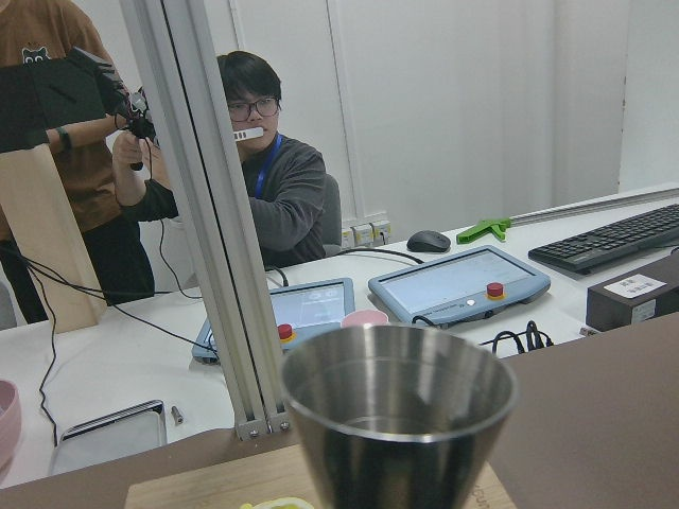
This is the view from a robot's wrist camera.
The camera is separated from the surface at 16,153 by 0.9 m.
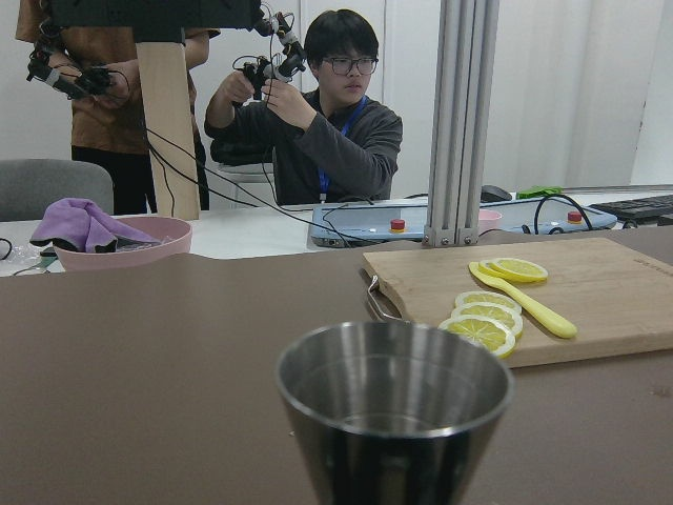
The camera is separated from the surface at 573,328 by 0.4 m.
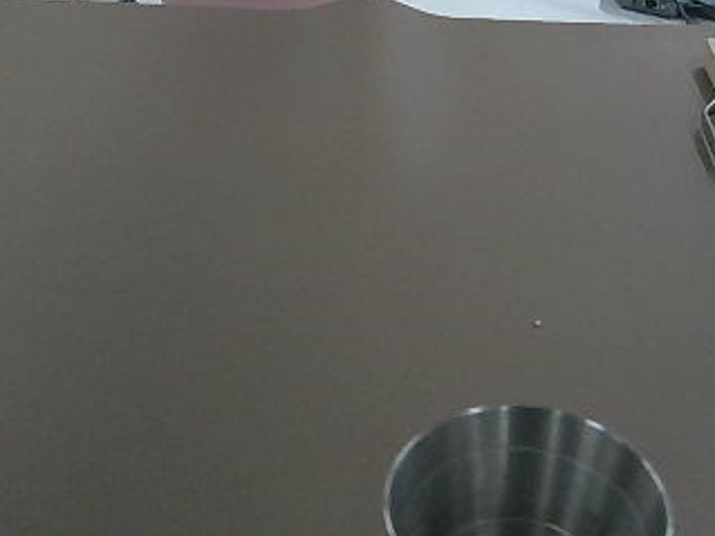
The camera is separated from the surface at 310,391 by 0.4 m.
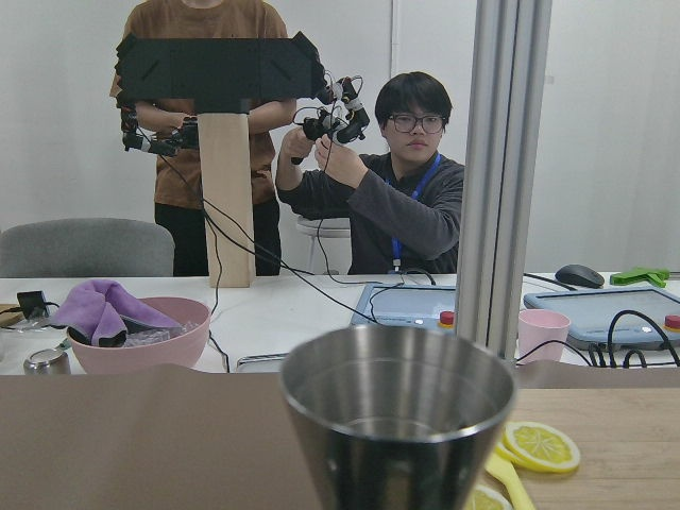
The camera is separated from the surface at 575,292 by 1.0 m.
